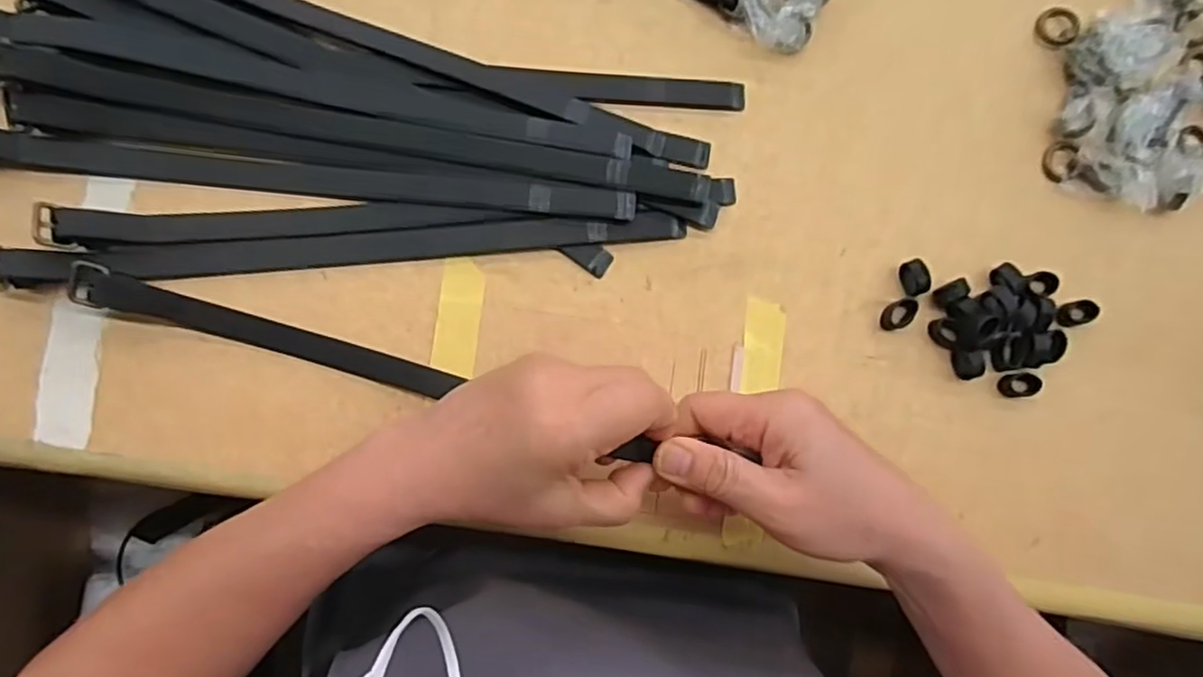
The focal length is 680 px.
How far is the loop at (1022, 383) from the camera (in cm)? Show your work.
Edge pixels: (996, 388), (1043, 382)
Physical size ≈ 2.8 cm
Size in pixels = sqrt((1043 - 996)^2 + (388 - 382)^2) = 47 px
Distance = focal length * physical size / size in pixels = 680 * 2.8 / 47 = 40.5 cm
